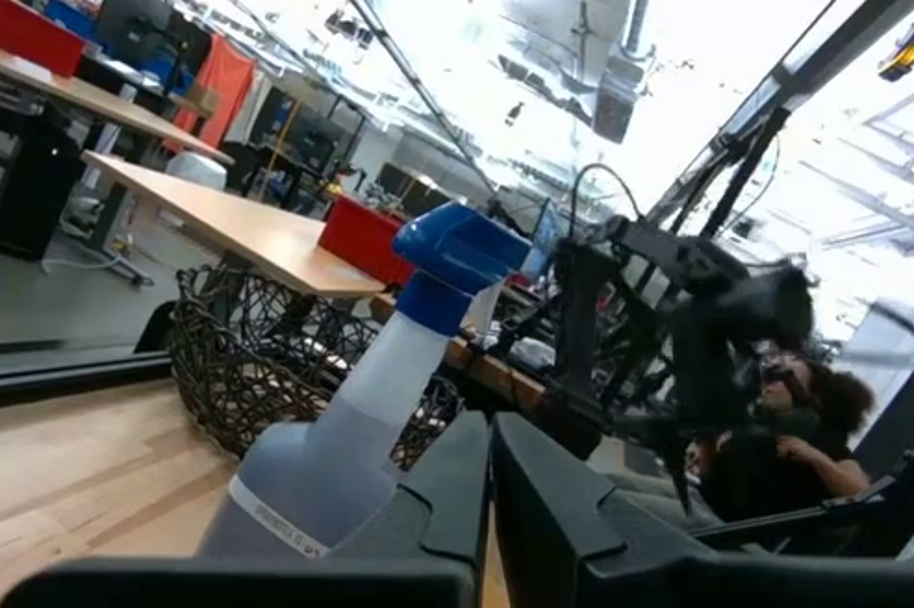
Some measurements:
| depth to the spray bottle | 292 mm. |
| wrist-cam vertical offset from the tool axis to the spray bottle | Down by 110 mm. |
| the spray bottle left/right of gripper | Left. |
